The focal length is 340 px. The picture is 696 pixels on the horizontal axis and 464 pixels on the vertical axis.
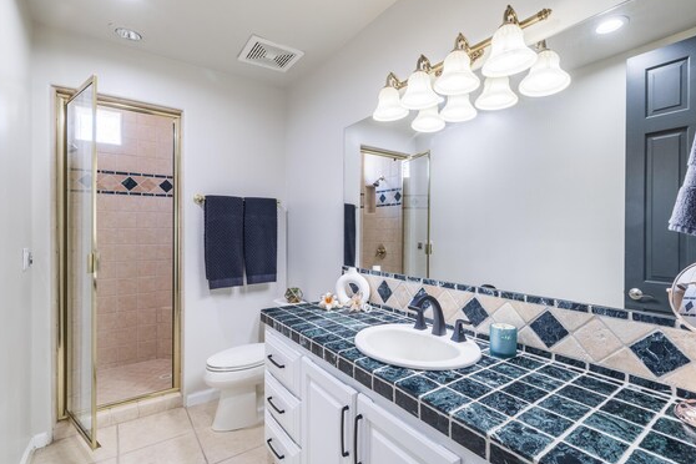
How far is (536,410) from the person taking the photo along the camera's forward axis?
31.4 inches

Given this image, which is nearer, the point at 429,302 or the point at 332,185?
the point at 429,302

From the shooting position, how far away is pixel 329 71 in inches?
92.7

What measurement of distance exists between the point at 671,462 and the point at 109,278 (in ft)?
12.0

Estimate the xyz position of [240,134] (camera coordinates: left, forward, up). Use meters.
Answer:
(0.83, 2.71, 0.76)

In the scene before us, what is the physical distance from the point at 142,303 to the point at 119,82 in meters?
1.91

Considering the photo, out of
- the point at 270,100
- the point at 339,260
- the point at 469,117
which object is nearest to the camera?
the point at 469,117

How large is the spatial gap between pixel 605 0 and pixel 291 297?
2.35m

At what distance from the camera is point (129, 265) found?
10.4 feet

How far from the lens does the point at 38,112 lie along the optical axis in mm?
2071

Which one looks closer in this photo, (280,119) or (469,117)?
(469,117)

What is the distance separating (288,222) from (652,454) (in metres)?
2.55

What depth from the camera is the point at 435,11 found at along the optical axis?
1555 millimetres

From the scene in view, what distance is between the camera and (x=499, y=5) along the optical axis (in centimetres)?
128

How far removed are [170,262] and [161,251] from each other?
0.44ft

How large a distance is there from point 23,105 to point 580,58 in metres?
2.56

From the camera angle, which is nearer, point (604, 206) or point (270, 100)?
point (604, 206)

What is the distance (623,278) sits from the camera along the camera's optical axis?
981 millimetres

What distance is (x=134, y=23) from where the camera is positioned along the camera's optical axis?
2.04 m

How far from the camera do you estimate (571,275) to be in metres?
1.10

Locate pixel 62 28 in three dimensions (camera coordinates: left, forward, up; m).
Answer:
(1.67, 2.12, 1.20)

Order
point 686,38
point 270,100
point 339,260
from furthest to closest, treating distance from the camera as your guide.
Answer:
point 270,100, point 339,260, point 686,38

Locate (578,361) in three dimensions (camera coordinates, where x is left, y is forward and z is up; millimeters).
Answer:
(-738, 1049, -413)
